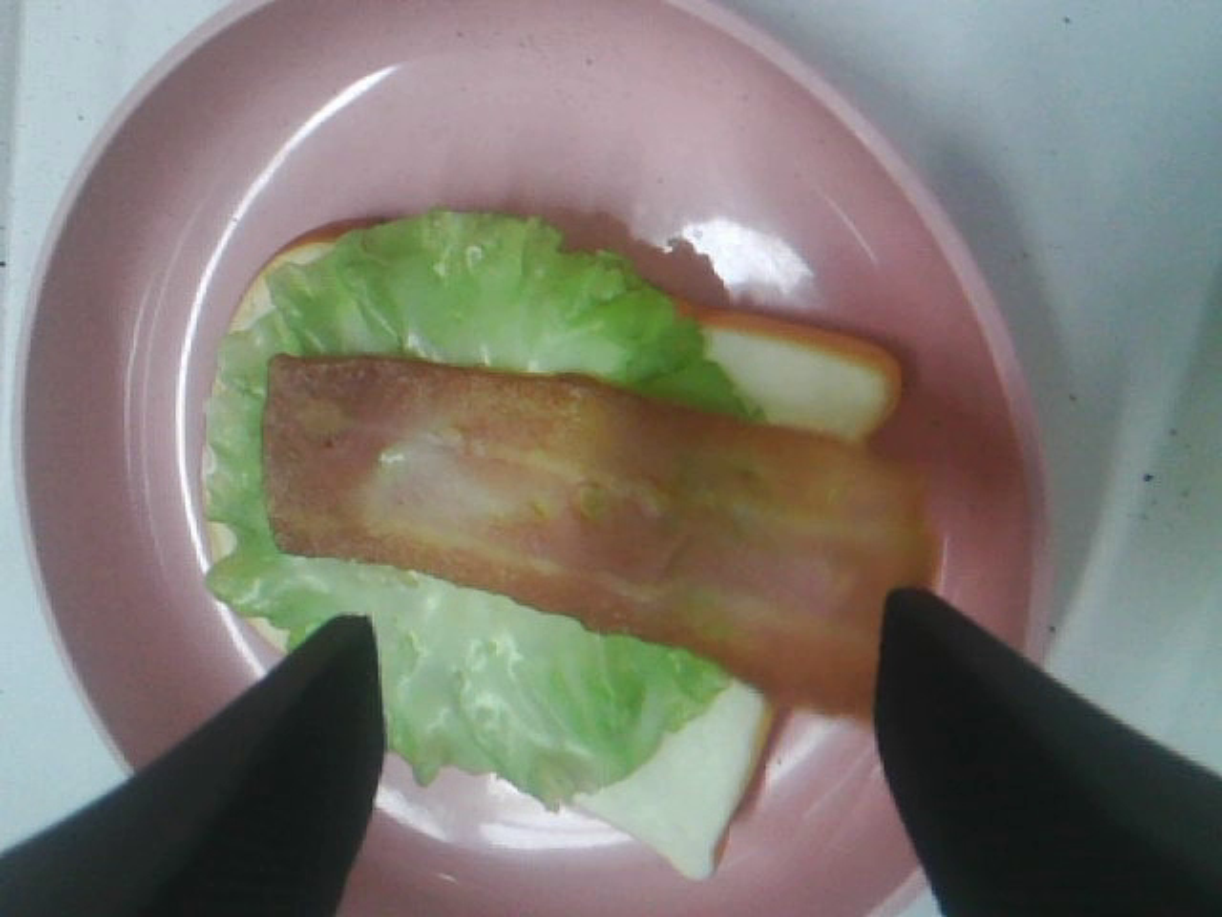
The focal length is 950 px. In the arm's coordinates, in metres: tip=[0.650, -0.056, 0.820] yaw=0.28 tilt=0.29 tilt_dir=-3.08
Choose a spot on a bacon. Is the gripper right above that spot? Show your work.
Bacon: pixel (745, 543)
Going straight down, the gripper lands at: (682, 525)
Error right in the image ≈ 0.011 m
Error up in the image ≈ -0.001 m
Image right, in the arm's axes = (cos(yaw), sin(yaw)) = (cos(0.28), sin(0.28)) = (0.961, 0.276)
Image up, in the arm's axes = (-sin(yaw), cos(yaw)) = (-0.276, 0.961)
Move = error right · image right + error up · image up = 0.011 · (0.961, 0.276) + (-0.001) · (-0.276, 0.961) = (0.011, 0.002) m
Target = tip + move = (0.650, -0.056) + (0.011, 0.002) = (0.661, -0.054) m
Distance to move = √(0.011² + 0.002²) = 0.011 m
Lined up (within 0.02 m)? 0.011 < 0.02, so yes
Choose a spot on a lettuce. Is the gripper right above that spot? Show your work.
Lettuce: pixel (499, 686)
Going straight down, the gripper lands at: (682, 525)
Error right in the image ≈ -0.034 m
Error up in the image ≈ -0.037 m
Image right, in the arm's axes = (cos(yaw), sin(yaw)) = (cos(0.28), sin(0.28)) = (0.961, 0.276)
Image up, in the arm's axes = (-sin(yaw), cos(yaw)) = (-0.276, 0.961)
Move = error right · image right + error up · image up = -0.034 · (0.961, 0.276) + (-0.037) · (-0.276, 0.961) = (-0.022, -0.045) m
Target = tip + move = (0.650, -0.056) + (-0.022, -0.045) = (0.628, -0.101) m
Distance to move = √((-0.022)² + (-0.045)²) = 0.050 m
Lined up (within 0.02 m)? 0.050 ≥ 0.02, so no
